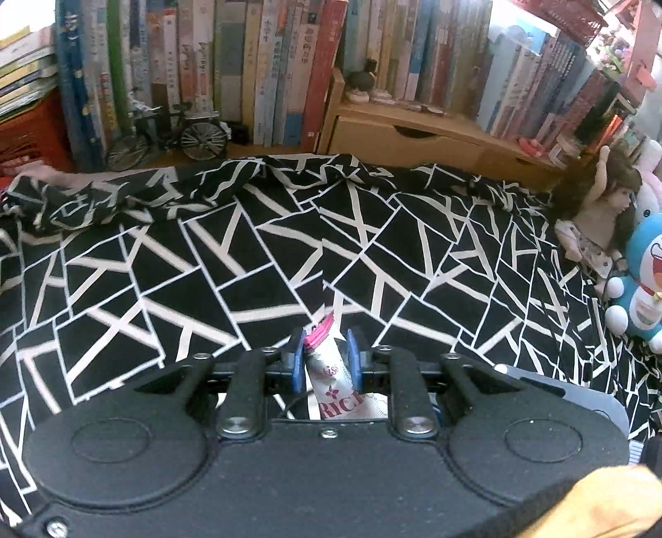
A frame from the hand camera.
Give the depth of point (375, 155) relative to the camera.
42.1 cm.
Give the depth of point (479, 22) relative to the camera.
30.2 cm.
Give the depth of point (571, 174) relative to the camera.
45.0 cm.
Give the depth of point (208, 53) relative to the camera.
28.8 cm.
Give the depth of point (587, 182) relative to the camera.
41.0 cm.
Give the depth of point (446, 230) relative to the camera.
40.3 cm.
